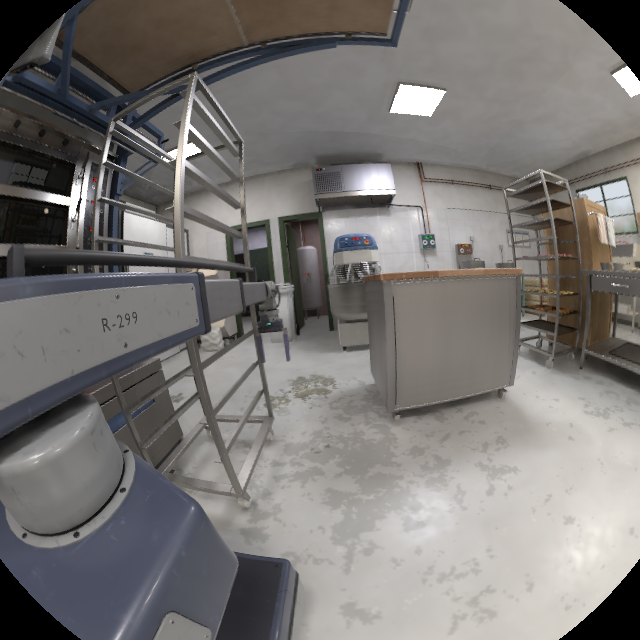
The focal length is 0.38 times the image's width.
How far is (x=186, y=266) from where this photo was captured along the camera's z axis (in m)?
0.322

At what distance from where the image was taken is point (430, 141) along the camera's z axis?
2896mm

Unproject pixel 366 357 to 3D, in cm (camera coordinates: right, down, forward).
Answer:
(52.6, 42.4, 266.4)

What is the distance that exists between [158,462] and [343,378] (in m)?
1.654

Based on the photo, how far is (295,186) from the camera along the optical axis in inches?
155.15

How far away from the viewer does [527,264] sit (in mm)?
3902

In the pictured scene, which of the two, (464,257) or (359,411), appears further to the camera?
(464,257)

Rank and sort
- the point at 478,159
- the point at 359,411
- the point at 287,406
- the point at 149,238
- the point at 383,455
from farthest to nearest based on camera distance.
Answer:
1. the point at 478,159
2. the point at 149,238
3. the point at 287,406
4. the point at 359,411
5. the point at 383,455

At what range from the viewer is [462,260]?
390.0cm

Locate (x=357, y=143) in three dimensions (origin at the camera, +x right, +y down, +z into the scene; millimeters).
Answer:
(604, -2841, 3120)

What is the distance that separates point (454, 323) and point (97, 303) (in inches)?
55.97

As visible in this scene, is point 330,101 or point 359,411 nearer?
point 359,411

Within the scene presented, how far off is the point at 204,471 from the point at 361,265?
2.809 meters

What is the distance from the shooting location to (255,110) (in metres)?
2.054

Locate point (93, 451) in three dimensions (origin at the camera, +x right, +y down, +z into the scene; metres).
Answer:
(-0.144, 0.084, 0.087)

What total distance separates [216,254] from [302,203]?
187.9cm

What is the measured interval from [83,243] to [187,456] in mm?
1475

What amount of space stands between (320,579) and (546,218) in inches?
107.41

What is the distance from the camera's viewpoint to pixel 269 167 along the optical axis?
371.0 centimetres

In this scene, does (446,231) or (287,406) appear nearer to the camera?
(287,406)

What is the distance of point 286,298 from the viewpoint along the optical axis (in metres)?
3.665

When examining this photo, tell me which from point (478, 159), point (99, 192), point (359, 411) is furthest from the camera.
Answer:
point (478, 159)

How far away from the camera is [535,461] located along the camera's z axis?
2.228ft
